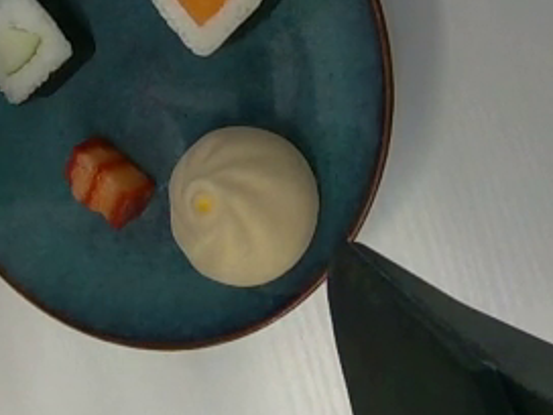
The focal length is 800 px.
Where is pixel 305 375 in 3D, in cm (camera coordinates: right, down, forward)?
(1.1, 6.9, 34.1)

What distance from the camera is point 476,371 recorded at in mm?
92

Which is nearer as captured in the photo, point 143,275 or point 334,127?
point 334,127

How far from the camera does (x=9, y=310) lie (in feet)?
1.284

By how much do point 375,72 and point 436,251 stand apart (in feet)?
0.248

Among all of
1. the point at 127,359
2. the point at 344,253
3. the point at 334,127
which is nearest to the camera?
the point at 344,253

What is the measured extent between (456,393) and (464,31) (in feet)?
0.697

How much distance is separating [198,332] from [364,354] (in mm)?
196

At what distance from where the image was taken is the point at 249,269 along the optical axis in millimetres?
287

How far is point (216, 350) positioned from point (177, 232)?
7.8cm

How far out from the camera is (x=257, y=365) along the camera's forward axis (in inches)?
13.73

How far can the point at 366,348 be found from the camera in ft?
0.436

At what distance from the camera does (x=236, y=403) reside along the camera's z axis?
0.357 metres

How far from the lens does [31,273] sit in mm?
348

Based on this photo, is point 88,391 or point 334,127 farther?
point 88,391

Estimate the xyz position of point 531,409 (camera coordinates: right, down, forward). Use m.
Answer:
(0.023, 0.019, 0.080)

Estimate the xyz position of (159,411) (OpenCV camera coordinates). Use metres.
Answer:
(-0.055, 0.095, 0.373)

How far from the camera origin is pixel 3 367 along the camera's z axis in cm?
40.2

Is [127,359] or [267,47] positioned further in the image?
[127,359]

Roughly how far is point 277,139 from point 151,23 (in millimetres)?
76

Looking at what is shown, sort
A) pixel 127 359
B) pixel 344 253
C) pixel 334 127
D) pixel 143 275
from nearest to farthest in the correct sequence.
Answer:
pixel 344 253, pixel 334 127, pixel 143 275, pixel 127 359

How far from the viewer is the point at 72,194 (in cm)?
34.8

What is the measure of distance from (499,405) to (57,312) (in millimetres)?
284
